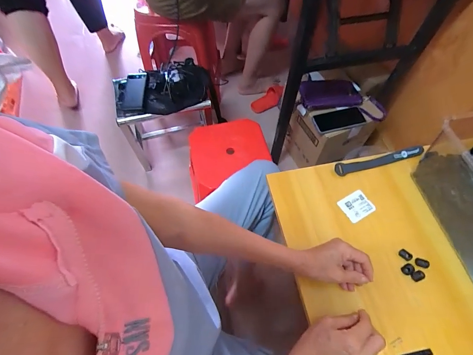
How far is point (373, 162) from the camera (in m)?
0.55
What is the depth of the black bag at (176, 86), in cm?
88.8
